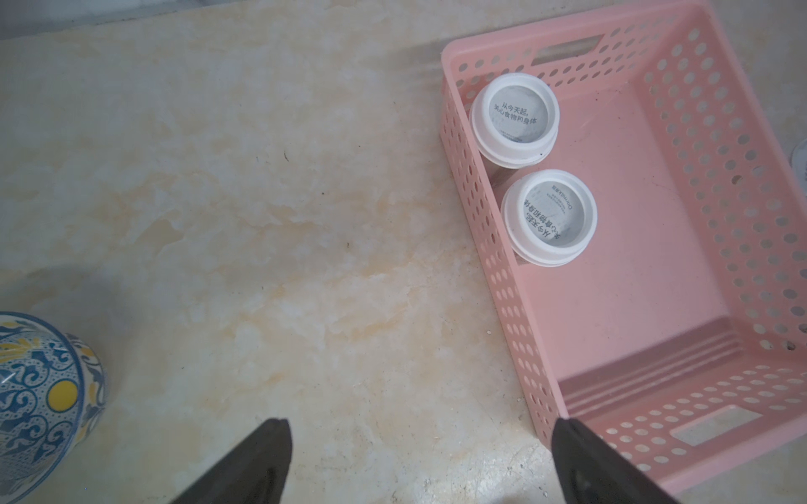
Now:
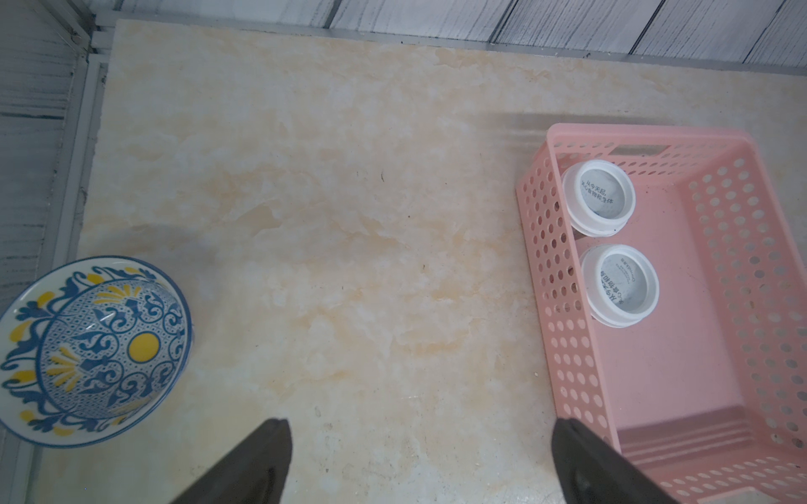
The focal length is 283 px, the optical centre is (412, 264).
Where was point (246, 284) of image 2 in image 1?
[159, 308]
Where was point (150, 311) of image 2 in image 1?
[61, 358]
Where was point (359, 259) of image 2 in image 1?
[276, 253]
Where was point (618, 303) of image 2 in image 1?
[553, 238]
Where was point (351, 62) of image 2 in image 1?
[229, 31]
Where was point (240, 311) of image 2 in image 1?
[159, 337]
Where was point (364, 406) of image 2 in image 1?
[306, 404]
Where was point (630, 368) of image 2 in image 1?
[593, 303]
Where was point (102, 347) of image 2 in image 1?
[20, 404]
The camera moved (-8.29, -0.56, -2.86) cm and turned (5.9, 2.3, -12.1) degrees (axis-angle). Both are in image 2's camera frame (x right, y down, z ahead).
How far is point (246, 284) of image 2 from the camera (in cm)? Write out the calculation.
Match in image 1: (159, 308)
Lens distortion: small
Without the rotation = (159, 308) rotated by (-5.9, -2.3, 12.1) degrees = (128, 282)
Shift in x = 128 - 246 = -118 px
Pixels from centre = 128 - 412 = -284 px
Depth = (focal length * move right - pixels from centre * move ahead) / shift = (283 * (-8.29) - (-284) * (-2.86)) / (-118) = (-2346.07 - 812.24) / (-118) = -3158.31 / (-118) = 26.8 cm
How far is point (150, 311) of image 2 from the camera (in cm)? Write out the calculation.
Match in image 1: (61, 358)
Lens distortion: small
Without the rotation = (61, 358) rotated by (-5.9, -2.3, 12.1) degrees = (4, 313)
Shift in x = 4 - 150 = -146 px
Pixels from centre = 4 - 412 = -408 px
Depth = (focal length * move right - pixels from centre * move ahead) / shift = (283 * (-8.29) - (-408) * (-2.86)) / (-146) = (-2346.07 - 1166.88) / (-146) = -3512.95 / (-146) = 24.1 cm
